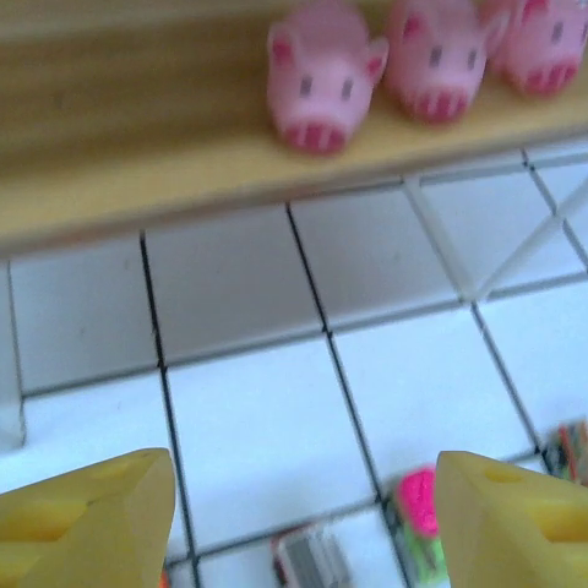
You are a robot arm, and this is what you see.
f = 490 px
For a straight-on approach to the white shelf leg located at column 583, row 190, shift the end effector 12.4 cm right and 2.0 cm up.
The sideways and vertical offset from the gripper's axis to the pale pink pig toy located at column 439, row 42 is 4.0 cm right and 7.6 cm up.
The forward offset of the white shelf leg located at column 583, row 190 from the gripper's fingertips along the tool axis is 14.2 cm.
